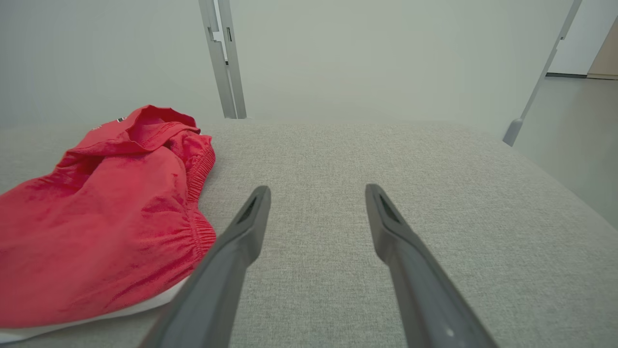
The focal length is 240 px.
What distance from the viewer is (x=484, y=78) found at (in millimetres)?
739

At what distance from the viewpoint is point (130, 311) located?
0.162 m

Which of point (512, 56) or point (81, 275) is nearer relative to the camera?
point (81, 275)

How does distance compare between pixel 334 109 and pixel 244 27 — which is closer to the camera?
pixel 244 27

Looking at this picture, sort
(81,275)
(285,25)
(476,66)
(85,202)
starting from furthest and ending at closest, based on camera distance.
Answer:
(476,66), (285,25), (85,202), (81,275)

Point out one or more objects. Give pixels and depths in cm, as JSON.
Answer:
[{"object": "garment", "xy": [96, 217], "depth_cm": 20.3}]

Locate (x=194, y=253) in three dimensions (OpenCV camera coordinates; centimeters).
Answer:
(-8.5, 5.9, 17.7)

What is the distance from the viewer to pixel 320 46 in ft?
2.252

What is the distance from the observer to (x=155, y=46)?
67.6 centimetres

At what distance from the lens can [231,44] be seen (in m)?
0.680

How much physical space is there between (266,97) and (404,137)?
0.513m

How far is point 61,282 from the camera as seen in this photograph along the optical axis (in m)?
0.159

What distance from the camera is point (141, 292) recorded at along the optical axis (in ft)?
0.522

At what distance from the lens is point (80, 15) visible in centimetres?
62.3

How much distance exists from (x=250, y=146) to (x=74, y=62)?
2.549ft

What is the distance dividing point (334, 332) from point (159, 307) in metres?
0.128

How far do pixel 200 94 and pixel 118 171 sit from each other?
59.9cm

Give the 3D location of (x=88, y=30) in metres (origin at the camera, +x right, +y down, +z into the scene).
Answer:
(-0.629, -0.412, 0.644)
